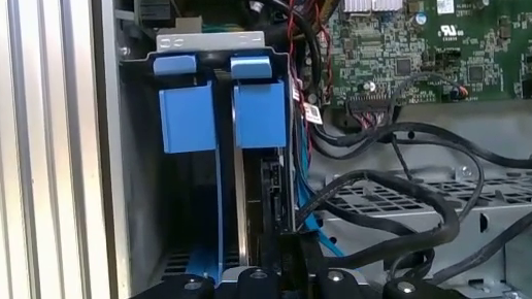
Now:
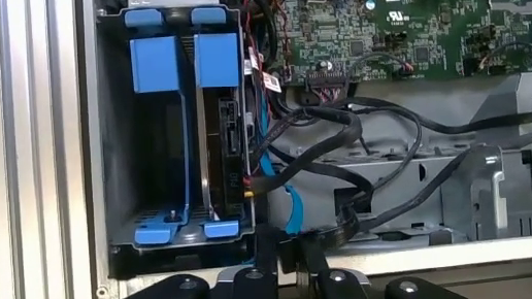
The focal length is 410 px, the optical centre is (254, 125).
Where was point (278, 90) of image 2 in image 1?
[319, 120]
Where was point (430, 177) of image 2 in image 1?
[494, 231]
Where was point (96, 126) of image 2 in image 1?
[120, 197]
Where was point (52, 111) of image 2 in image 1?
[68, 134]
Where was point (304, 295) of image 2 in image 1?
on the gripper
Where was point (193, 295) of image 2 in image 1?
on the gripper
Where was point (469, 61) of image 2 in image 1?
[530, 83]
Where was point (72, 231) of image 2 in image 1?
[91, 262]
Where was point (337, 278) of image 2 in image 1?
on the gripper
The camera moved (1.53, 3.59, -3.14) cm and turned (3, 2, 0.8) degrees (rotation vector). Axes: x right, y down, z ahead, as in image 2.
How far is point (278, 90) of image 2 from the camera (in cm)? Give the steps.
Match in image 1: (319, 120)
Lens distortion: small
Without the rotation = (319, 120) rotated by (-3, -2, -0.8) degrees = (305, 141)
Shift in y = 141 − 90 = 51 px
Pixels from centre = 141 − 125 = 16 px
Depth = (focal length × move down − pixels from centre × move ahead) / shift = (410 × 3.59 − 16 × (-3.14)) / 51 = (1471.9 − (-50.24)) / 51 = 1522.14 / 51 = 29.8 cm
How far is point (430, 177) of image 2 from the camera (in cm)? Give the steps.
Match in image 1: (494, 231)
Lens distortion: small
Without the rotation = (494, 231) rotated by (-3, -2, -0.8) degrees = (480, 249)
Shift in y = 249 − 177 = 72 px
Pixels from centre = 249 − 125 = 124 px
Depth = (focal length × move down − pixels from centre × move ahead) / shift = (410 × 3.59 − 124 × (-3.14)) / 72 = (1471.9 − (-389.36)) / 72 = 1861.26 / 72 = 25.9 cm
